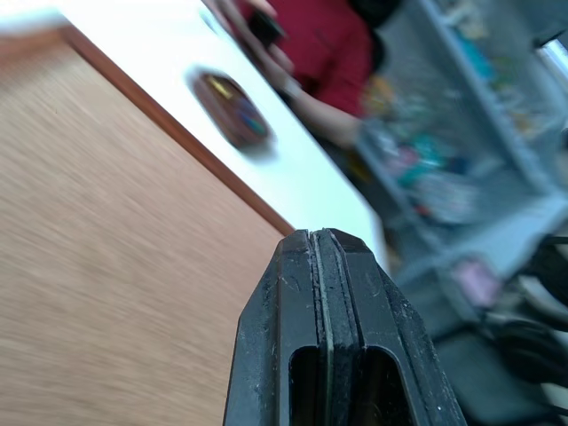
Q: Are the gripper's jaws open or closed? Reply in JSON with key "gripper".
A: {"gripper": "closed"}
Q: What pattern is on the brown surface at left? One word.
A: Woodgrain
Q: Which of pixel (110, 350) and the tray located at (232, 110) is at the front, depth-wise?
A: Pixel (110, 350).
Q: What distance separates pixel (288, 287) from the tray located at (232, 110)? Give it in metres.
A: 0.261 metres.
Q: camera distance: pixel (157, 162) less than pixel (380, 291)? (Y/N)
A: N.
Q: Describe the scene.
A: A dark gripper points over a light brown wooden surface with a darker edge, next to a white surface holding a brown container with colorful items in it. Behind it, a person in a red shirt holds something black. Grey shelving filled with assorted colorful items is blurred in the background.
